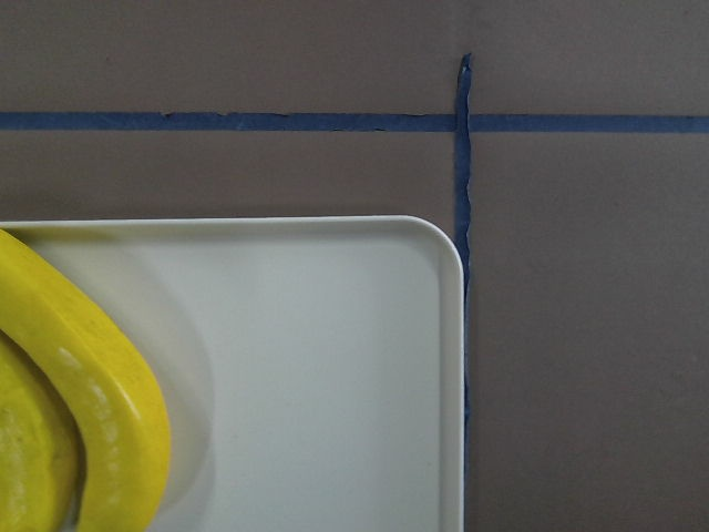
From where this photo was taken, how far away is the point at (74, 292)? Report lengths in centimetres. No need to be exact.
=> About 27 cm from the camera.
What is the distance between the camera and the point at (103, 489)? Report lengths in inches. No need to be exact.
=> Its depth is about 10 in.
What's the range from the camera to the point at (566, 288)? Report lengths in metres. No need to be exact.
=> That's 0.30 m.
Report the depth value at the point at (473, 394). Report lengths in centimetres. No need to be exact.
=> The point at (473, 394) sits about 30 cm away.
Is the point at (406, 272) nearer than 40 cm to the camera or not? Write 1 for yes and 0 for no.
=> 1
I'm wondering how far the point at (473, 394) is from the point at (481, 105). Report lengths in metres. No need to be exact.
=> The distance is about 0.17 m.
